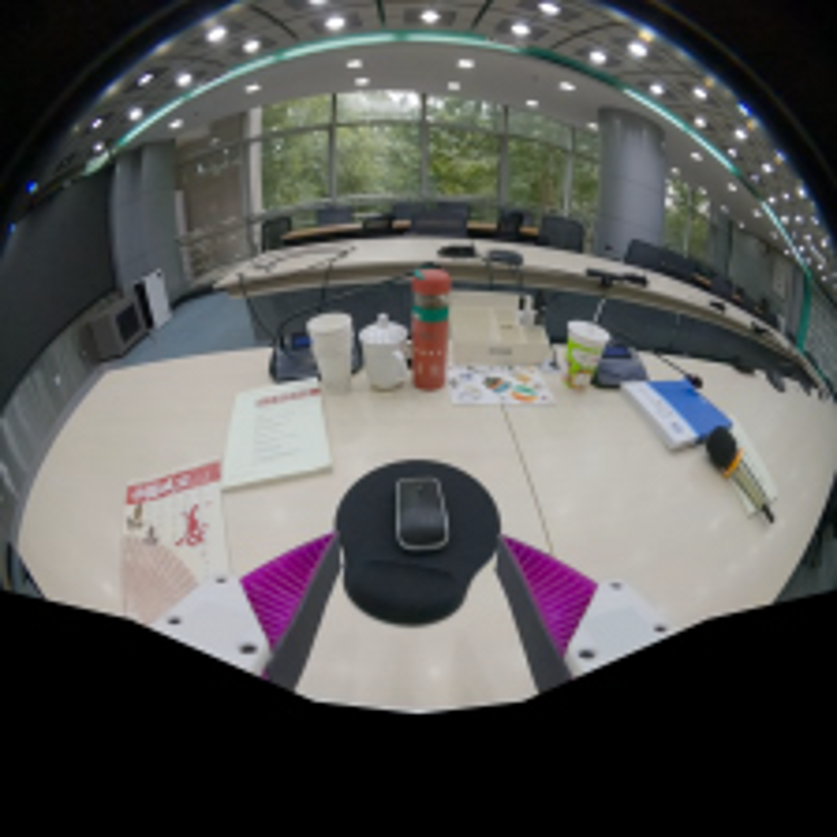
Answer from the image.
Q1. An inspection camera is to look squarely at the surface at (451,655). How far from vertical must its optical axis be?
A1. approx. 0 degrees

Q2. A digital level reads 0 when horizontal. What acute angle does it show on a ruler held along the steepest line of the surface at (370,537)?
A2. approx. 1 degree

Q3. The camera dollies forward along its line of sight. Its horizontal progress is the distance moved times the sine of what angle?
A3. approx. 50 degrees

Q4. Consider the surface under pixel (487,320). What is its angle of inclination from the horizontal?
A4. approx. 30 degrees

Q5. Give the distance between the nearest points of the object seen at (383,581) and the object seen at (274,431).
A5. approx. 5.7 centimetres

